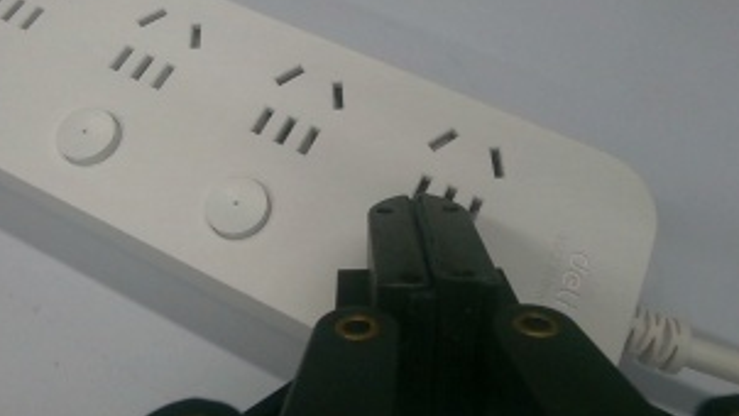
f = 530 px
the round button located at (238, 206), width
1.4 centimetres.
